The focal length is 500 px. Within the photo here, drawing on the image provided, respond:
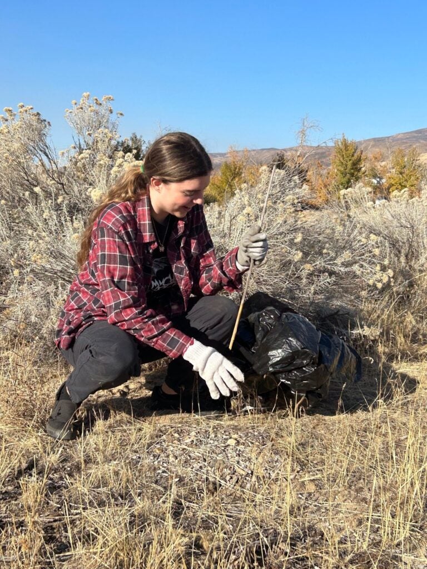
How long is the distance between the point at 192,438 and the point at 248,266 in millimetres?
899

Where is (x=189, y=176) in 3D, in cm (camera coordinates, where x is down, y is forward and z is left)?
(-49, 230, 11)

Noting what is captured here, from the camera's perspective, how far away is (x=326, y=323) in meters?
3.73

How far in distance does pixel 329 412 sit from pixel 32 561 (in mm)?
1711

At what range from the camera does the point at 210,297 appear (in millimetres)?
2664

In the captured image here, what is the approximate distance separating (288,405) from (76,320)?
1.18 m

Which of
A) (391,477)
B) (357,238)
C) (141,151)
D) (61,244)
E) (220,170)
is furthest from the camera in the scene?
(220,170)

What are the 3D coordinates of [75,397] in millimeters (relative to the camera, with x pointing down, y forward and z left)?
(532, 2367, 649)

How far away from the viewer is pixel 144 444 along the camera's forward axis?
2.24 metres

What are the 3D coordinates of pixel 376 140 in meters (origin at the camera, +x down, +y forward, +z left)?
(-19.58, 68.62, -22.23)

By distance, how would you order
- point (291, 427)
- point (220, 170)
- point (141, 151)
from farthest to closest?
point (220, 170), point (141, 151), point (291, 427)

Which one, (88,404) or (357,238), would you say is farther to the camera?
(357,238)

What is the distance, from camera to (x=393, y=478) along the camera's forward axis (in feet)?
6.58

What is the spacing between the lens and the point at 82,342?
2367 mm

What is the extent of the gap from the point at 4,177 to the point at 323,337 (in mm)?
3437

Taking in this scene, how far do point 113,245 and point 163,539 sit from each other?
1224 millimetres

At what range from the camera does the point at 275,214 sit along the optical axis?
394 centimetres

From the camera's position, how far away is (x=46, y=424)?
2398 mm

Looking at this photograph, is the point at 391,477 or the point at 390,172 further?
the point at 390,172

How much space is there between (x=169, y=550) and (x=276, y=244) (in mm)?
2578

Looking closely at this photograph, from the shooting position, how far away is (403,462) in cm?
206

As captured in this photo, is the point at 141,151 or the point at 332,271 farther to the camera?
the point at 141,151

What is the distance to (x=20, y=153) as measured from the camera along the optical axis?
15.1ft
